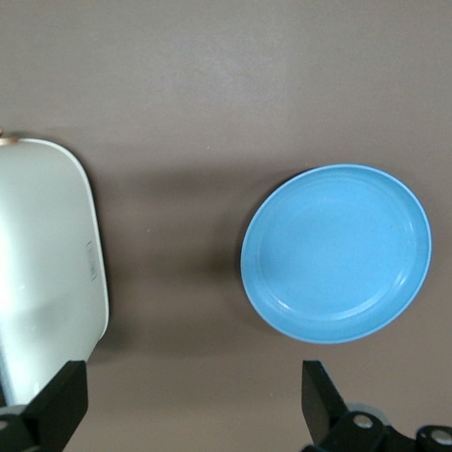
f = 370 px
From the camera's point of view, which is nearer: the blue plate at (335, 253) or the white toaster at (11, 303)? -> the white toaster
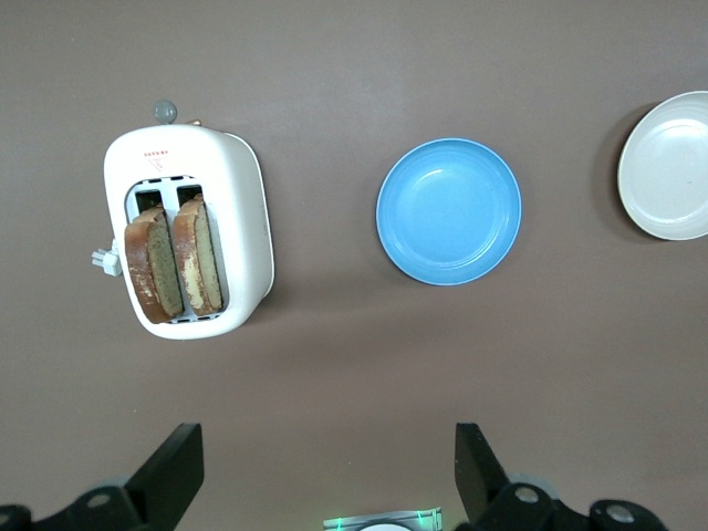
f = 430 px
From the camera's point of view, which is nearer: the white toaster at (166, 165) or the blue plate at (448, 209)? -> the white toaster
